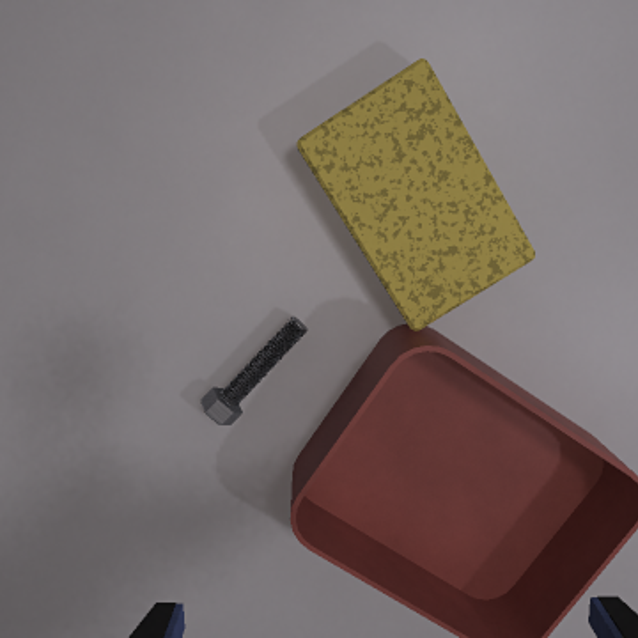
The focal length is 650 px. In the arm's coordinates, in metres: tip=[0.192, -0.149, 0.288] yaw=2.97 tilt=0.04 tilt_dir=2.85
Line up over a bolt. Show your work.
Bolt: at (252, 374)
Going straight down, the gripper lands at: (335, 336)
Gap right in the picture ≈ -0.045 m
Gap up in the picture ≈ -0.016 m
Picture right, in the arm's axes = (cos(yaw), sin(yaw)) = (cos(2.97), sin(2.97)) = (-0.985, 0.171)
Picture up, in the arm's axes = (-sin(yaw), cos(yaw)) = (-0.171, -0.985)
Move = gap right × picture right + gap up × picture up = -0.045 × (-0.985, 0.171) + (-0.016) × (-0.171, -0.985) = (0.047, 0.008) m
Target = tip + move = (0.192, -0.149) + (0.047, 0.008) = (0.239, -0.141) m
Distance to move = √(0.047² + 0.008²) = 0.048 m
Lined up before the move (within 0.02 m)? 0.048 ≥ 0.02, so no
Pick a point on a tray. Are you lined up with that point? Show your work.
Tray: at (461, 491)
Going straight down, the gripper lands at: (335, 336)
Gap right in the picture ≈ 0.071 m
Gap up in the picture ≈ -0.094 m
Picture right, in the arm's axes = (cos(yaw), sin(yaw)) = (cos(2.97), sin(2.97)) = (-0.985, 0.171)
Picture up, in the arm's axes = (-sin(yaw), cos(yaw)) = (-0.171, -0.985)
Move = gap right × picture right + gap up × picture up = 0.071 × (-0.985, 0.171) + (-0.094) × (-0.171, -0.985) = (-0.054, 0.105) m
Target = tip + move = (0.192, -0.149) + (-0.054, 0.105) = (0.138, -0.044) m
Distance to move = √((-0.054)² + 0.105²) = 0.118 m
Lined up (within 0.02 m)? 0.118 ≥ 0.02, so no
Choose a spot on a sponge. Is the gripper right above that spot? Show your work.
Sponge: at (417, 195)
Going straight down, the gripper lands at: (335, 336)
Gap right in the picture ≈ 0.040 m
Gap up in the picture ≈ 0.076 m
Picture right, in the arm's axes = (cos(yaw), sin(yaw)) = (cos(2.97), sin(2.97)) = (-0.985, 0.171)
Picture up, in the arm's axes = (-sin(yaw), cos(yaw)) = (-0.171, -0.985)
Move = gap right × picture right + gap up × picture up = 0.040 × (-0.985, 0.171) + 0.076 × (-0.171, -0.985) = (-0.052, -0.068) m
Target = tip + move = (0.192, -0.149) + (-0.052, -0.068) = (0.140, -0.217) m
Distance to move = √((-0.052)² + (-0.068)²) = 0.086 m
Lined up (within 0.02 m)? 0.086 ≥ 0.02, so no
